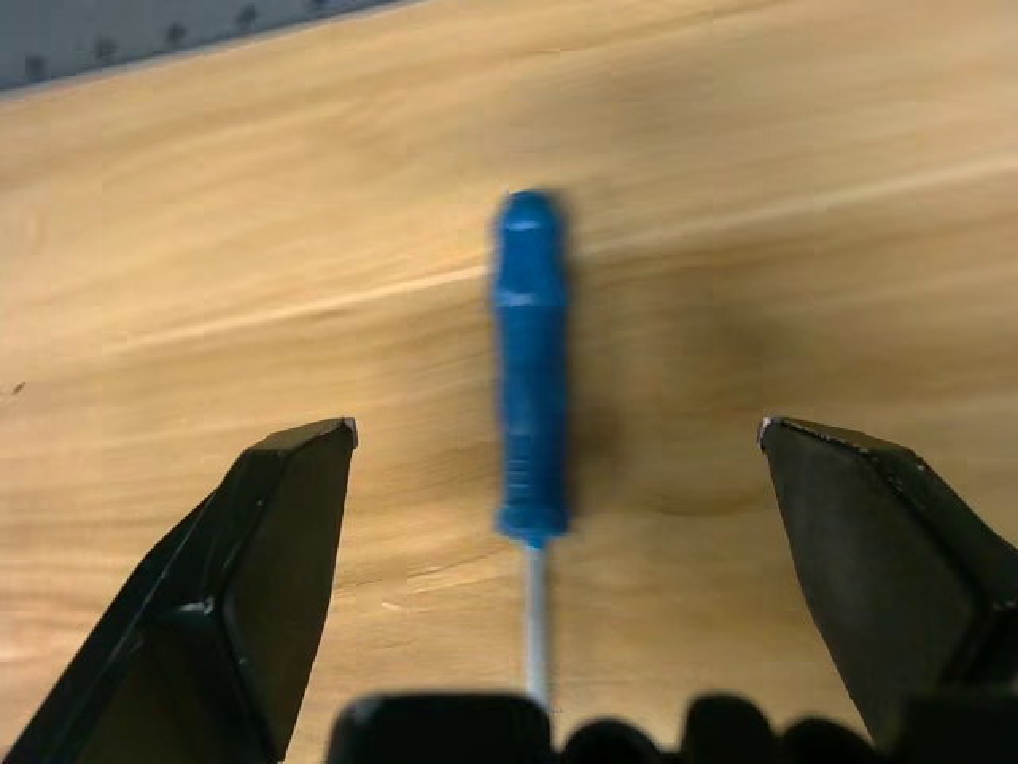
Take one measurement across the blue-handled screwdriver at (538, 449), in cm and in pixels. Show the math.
True size ≈ 1.5 cm
Endpoints: (505, 449), (565, 449)
Apparent size = 565 - 505 = 60 px
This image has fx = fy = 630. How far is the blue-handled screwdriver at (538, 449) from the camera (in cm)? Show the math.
Depth = focal length · true size / apparent size = 630 · 1.5 / 60 = 15.8 cm
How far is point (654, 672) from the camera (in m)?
0.142
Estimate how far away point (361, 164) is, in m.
0.200
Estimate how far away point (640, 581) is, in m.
0.148
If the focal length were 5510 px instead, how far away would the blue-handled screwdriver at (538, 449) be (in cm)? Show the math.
Depth = focal length · true size / apparent size = 5510 · 1.5 / 60 = 137.8 cm
